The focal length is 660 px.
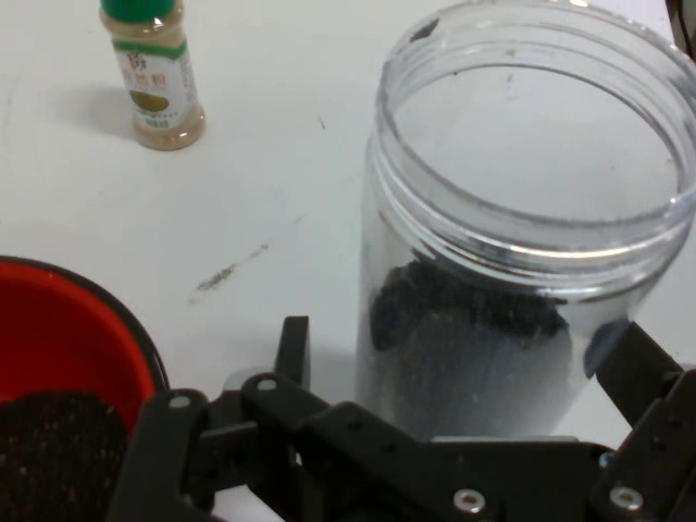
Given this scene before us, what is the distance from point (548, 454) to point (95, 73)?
1.196 ft

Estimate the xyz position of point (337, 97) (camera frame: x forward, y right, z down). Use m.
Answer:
(0.382, -0.006, -0.095)

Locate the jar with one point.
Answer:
(512, 272)

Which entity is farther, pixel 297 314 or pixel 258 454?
pixel 297 314

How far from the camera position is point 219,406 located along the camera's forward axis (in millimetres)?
136

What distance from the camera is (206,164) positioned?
1.152 ft

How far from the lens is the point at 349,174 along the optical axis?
34.5 centimetres

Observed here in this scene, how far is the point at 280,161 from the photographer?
352mm

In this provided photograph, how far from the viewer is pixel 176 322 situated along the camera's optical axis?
0.968 ft

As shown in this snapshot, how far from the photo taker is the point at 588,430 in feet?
0.855

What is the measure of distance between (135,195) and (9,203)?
62 millimetres

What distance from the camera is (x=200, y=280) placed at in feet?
1.011

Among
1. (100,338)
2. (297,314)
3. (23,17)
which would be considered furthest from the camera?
(23,17)

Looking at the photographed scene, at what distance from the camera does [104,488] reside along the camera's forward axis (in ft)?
0.745

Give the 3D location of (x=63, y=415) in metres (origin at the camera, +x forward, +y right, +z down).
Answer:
(0.246, -0.106, 0.058)

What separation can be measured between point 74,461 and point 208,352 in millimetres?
70

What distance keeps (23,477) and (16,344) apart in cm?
5.1

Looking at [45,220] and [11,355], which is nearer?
[11,355]
